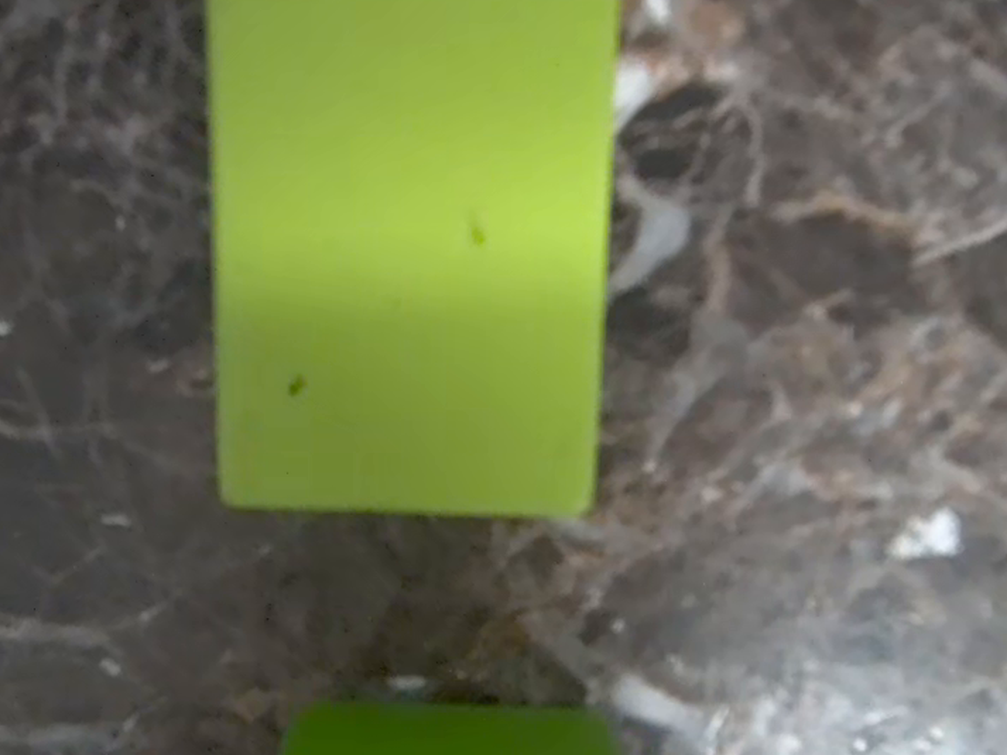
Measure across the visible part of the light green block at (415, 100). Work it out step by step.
Actual span ≈ 2.9 cm
Edge pixels: (211, 100), (610, 100)
Span in the image = 610 − 211 = 399 px
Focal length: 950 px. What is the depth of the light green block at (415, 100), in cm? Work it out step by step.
Depth = focal length × actual span ÷ span in the image = 950 × 2.9 ÷ 399 = 6.9 cm
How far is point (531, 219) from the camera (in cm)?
7.0
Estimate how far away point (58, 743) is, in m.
0.097
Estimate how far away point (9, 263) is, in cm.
8.8
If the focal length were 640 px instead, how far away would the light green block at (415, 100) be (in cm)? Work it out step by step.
Depth = focal length × actual span ÷ span in the image = 640 × 2.9 ÷ 399 = 4.7 cm
